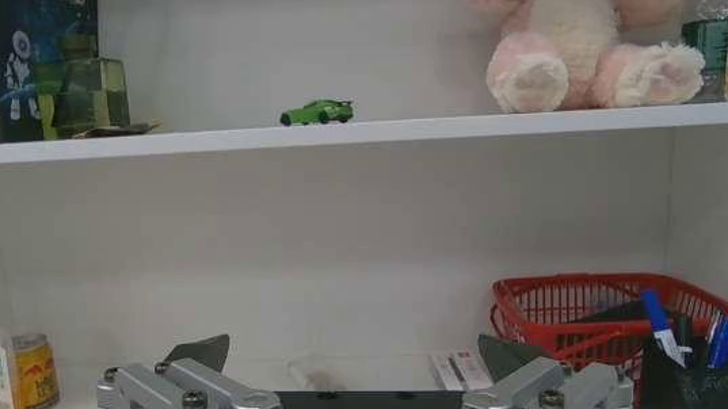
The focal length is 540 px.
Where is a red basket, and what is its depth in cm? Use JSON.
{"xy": [571, 295], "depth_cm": 75.1}
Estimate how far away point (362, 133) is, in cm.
49.1
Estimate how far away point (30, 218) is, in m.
0.777
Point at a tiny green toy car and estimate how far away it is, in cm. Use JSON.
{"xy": [323, 113], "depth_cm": 53.6}
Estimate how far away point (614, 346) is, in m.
0.583
